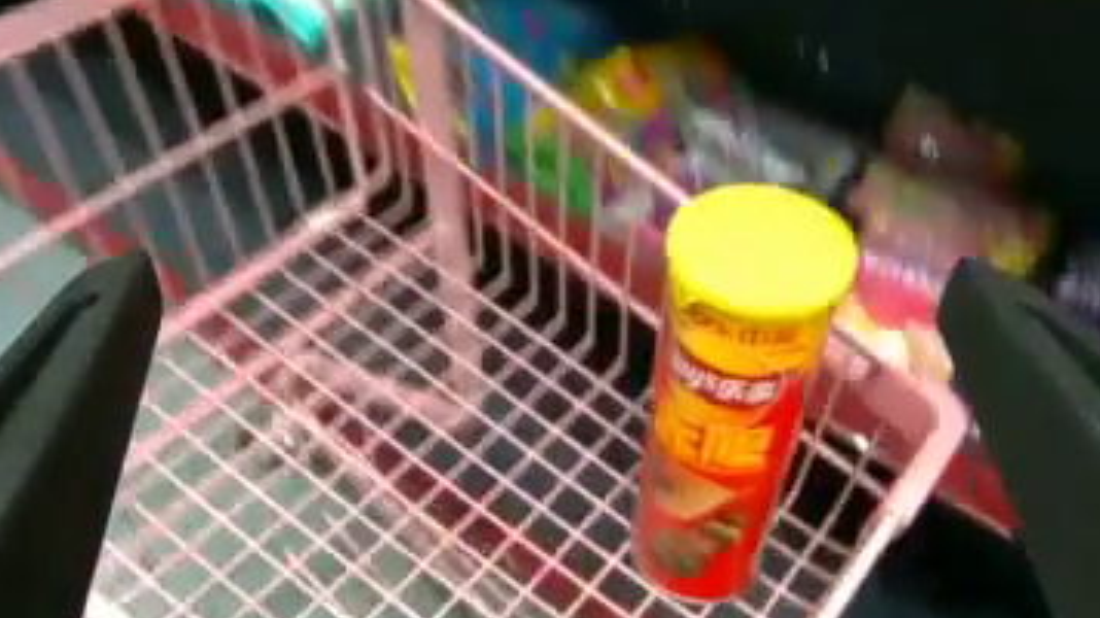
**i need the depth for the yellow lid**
366 millimetres

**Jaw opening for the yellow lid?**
67 millimetres

